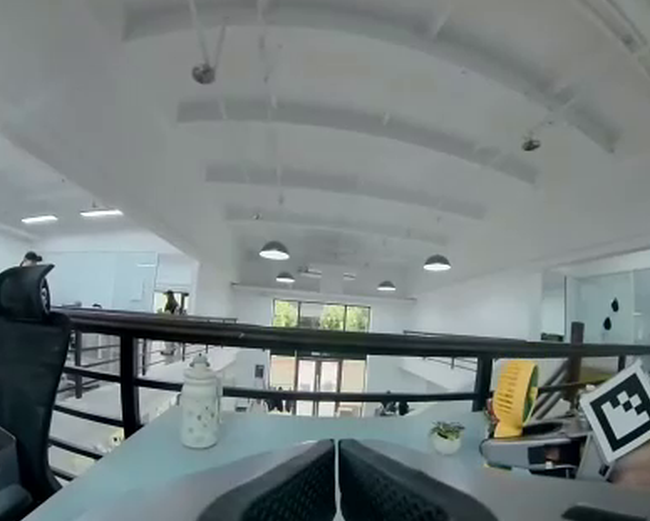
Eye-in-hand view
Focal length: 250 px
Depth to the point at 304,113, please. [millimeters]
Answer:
Its depth is about 3050 mm.
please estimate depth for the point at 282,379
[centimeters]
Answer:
The point at 282,379 sits about 626.6 cm away.
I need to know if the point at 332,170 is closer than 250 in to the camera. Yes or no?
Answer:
Yes.
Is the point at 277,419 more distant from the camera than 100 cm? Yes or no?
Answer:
No.
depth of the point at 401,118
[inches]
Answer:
Looks like 116.6 in.
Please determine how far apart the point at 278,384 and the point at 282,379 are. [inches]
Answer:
Somewhere around 6.6 in.
